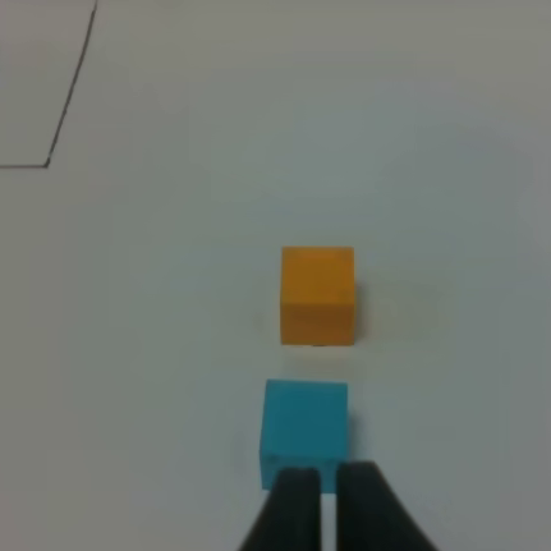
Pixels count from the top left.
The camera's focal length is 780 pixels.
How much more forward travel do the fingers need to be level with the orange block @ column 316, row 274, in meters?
0.300 meters.

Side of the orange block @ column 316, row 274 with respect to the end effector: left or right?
Right.

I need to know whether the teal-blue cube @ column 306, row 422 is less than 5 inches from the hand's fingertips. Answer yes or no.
No.

